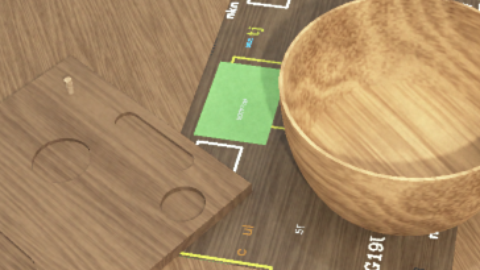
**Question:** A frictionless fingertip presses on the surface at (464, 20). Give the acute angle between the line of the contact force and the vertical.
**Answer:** about 88 degrees

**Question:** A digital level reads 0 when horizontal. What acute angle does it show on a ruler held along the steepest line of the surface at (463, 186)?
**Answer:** about 88 degrees

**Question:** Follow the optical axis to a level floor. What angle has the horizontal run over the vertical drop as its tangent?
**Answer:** about 42 degrees

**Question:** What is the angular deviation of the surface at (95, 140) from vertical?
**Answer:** about 89 degrees

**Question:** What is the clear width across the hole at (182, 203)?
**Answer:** about 0.03 m

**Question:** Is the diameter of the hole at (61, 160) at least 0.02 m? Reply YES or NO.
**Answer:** YES

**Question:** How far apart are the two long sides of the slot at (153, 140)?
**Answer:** about 0.02 m

